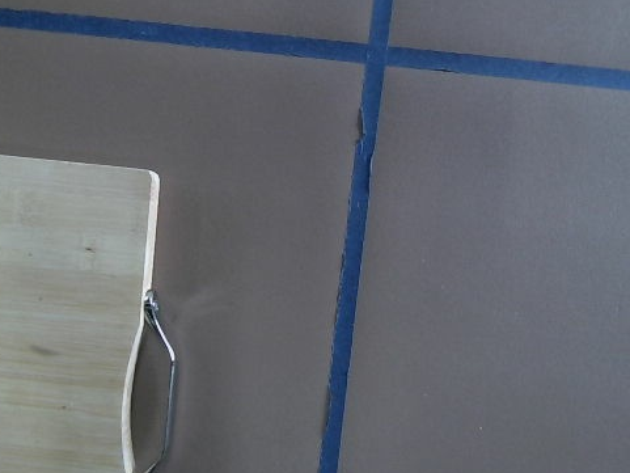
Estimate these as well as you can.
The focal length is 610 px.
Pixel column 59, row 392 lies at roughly 12.3 inches from the camera.
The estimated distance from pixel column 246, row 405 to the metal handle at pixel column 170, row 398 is 1.6 inches.
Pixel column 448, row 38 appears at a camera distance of 12.9 inches.
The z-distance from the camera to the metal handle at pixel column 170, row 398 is 12.8 inches.
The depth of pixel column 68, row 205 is 12.3 inches.
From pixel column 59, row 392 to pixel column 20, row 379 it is 0.9 inches.
